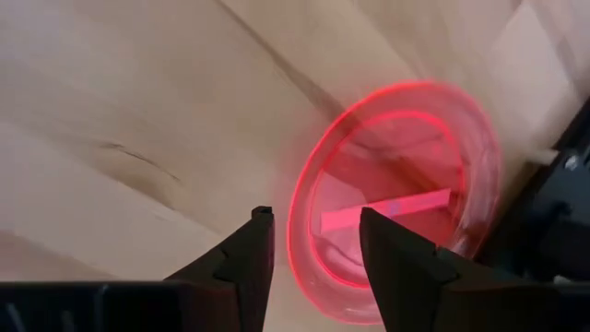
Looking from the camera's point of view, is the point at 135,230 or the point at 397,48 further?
the point at 397,48

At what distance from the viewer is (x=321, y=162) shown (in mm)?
175

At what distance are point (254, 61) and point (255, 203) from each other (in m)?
0.075

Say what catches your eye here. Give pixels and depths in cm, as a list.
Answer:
- translucent pink-red plate (396, 197): 20.3 cm

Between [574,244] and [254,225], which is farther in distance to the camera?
[574,244]

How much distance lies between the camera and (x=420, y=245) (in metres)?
0.076

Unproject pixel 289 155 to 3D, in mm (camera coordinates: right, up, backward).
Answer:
(-2, 7, -165)

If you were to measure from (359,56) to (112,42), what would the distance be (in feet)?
0.398

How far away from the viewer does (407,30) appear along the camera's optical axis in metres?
0.177

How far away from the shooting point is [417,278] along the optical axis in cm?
7.0

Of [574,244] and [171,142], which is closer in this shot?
[171,142]

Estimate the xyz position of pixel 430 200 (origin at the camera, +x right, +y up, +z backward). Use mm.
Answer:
(99, -24, -216)

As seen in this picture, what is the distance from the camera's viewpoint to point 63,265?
0.455ft

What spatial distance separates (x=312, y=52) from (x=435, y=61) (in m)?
0.090

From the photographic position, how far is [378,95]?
17.9 cm

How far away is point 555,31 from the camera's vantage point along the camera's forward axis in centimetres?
22.0

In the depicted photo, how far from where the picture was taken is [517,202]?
0.247m

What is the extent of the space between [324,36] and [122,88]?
0.330 feet
